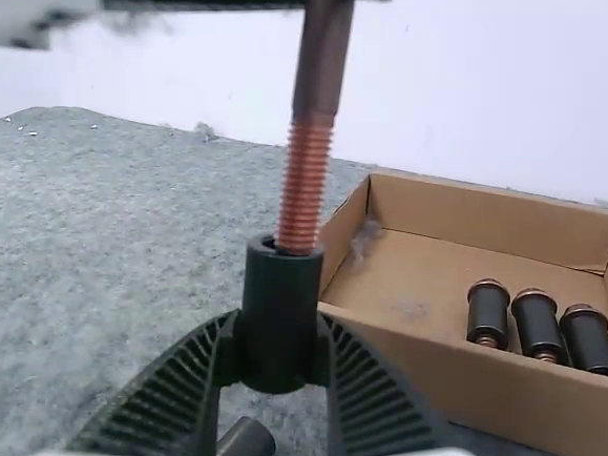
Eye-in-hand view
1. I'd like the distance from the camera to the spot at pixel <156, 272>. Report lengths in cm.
Estimated at 29.7 centimeters.
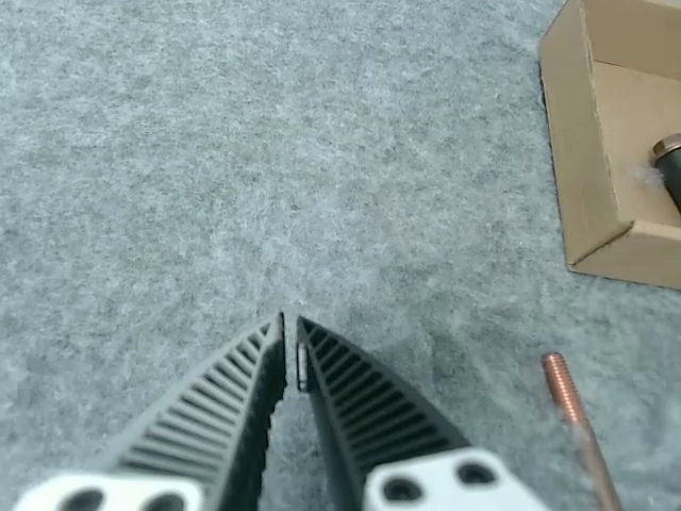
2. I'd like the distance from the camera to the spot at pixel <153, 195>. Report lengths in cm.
Estimated at 19.5 centimeters.
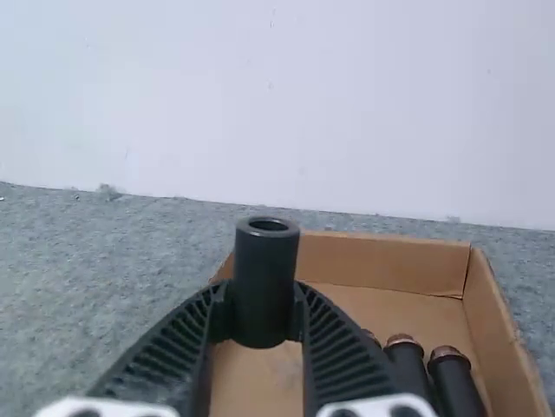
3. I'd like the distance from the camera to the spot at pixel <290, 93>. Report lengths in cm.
Estimated at 38.0 centimeters.
